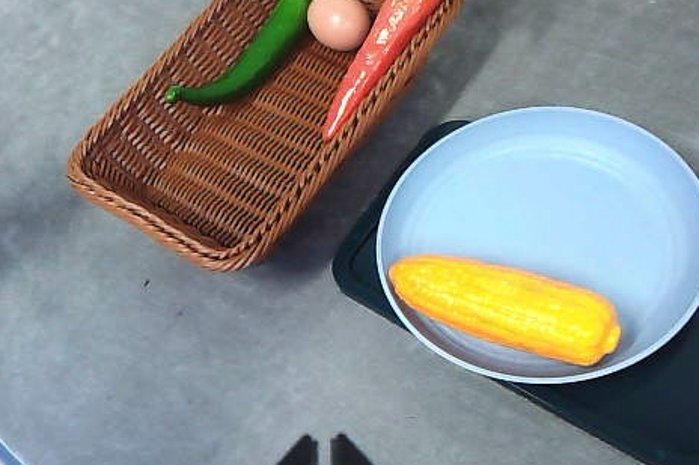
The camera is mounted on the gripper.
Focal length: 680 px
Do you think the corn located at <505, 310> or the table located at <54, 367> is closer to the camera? the corn
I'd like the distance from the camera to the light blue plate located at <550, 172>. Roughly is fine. 47 centimeters
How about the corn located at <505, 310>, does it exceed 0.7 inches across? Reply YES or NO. YES
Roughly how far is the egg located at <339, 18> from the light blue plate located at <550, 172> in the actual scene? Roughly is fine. 21 centimeters
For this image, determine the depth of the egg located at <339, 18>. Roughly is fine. 54 centimeters
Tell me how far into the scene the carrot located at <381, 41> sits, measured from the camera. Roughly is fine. 49 centimeters
